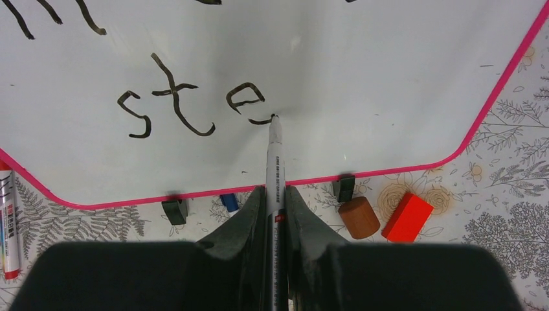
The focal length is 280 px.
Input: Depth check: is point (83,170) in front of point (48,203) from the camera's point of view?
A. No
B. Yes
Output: B
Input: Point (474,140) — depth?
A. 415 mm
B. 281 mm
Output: B
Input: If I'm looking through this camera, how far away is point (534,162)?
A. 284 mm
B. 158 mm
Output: A
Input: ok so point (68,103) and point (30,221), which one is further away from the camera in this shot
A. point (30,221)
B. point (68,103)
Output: A
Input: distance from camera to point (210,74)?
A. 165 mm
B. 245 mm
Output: A
